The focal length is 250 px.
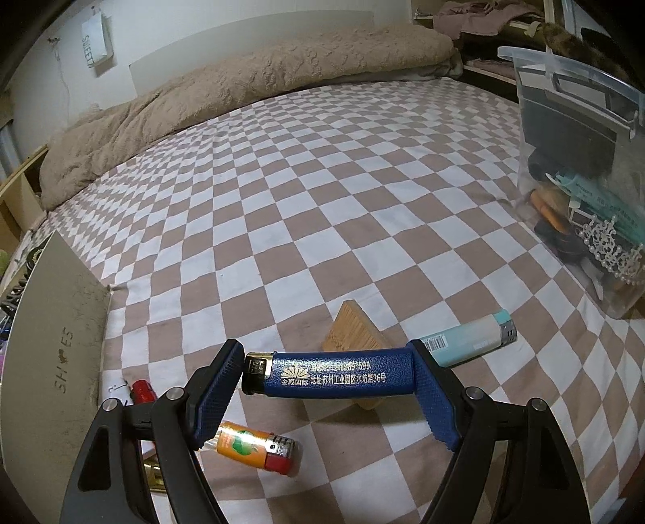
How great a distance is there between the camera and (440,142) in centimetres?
33.0

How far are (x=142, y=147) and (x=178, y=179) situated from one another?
1.767ft

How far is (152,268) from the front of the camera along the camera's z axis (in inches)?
9.28

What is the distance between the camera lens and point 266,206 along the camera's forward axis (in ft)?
0.90

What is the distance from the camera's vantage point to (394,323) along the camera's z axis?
0.538ft

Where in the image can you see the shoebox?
(51, 342)

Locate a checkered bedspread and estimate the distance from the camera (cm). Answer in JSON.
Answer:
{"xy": [323, 194], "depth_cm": 27.0}

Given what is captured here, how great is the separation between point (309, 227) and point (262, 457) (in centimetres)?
19.7

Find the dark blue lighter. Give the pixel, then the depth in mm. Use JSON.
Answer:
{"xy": [336, 375], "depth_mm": 99}

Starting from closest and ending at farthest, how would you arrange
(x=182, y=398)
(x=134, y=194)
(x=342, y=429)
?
(x=182, y=398), (x=342, y=429), (x=134, y=194)

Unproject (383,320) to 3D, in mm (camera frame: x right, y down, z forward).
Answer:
(40, 30, 166)

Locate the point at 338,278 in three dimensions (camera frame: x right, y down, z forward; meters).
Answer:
(0.011, 0.001, 0.194)

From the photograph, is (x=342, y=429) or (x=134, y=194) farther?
(x=134, y=194)

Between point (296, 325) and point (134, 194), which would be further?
point (134, 194)

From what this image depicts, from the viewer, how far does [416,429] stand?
0.12 metres

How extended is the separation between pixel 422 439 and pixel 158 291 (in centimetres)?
25.6

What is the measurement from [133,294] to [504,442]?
13.89 inches

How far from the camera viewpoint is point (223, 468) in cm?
11.1

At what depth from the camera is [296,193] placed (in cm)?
27.9

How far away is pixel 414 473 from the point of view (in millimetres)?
99
